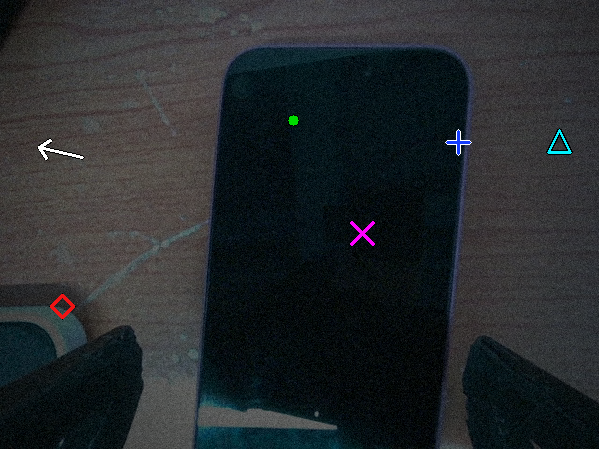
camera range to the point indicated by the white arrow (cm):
13.0
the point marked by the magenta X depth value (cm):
10.2
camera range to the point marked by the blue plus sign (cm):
9.8
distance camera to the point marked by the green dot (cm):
10.5
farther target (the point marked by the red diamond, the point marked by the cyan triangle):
point marked by the red diamond
